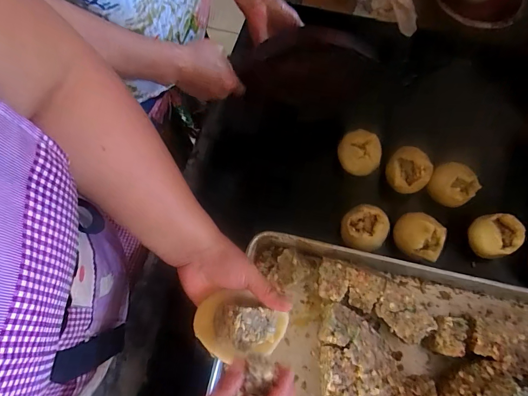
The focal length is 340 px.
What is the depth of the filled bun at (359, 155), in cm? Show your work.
Opposite edges: (359, 129), (359, 176)
Physical span ~ 8.2 cm
Apparent span = 176 - 129 = 47 px
Depth = focal length * physical span / apparent span = 340 * 8.2 / 47 = 59.3 cm
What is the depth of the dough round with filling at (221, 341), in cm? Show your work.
Opposite edges: (193, 325), (288, 325)
Physical span ~ 11.0 cm
Apparent span = 288 - 193 = 95 px
Depth = focal length * physical span / apparent span = 340 * 11.0 / 95 = 39.4 cm
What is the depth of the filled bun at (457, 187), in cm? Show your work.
Opposite edges: (426, 187), (481, 186)
Physical span ~ 9.2 cm
Apparent span = sqrt((481 - 426)**2 + (187 - 186)**2) = 55 px
Depth = focal length * physical span / apparent span = 340 * 9.2 / 55 = 56.9 cm
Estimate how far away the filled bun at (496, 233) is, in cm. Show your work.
Opposite edges: (467, 236), (525, 236)
Physical span ~ 9.5 cm
Apparent span = 525 - 467 = 58 px
Depth = focal length * physical span / apparent span = 340 * 9.5 / 58 = 55.7 cm
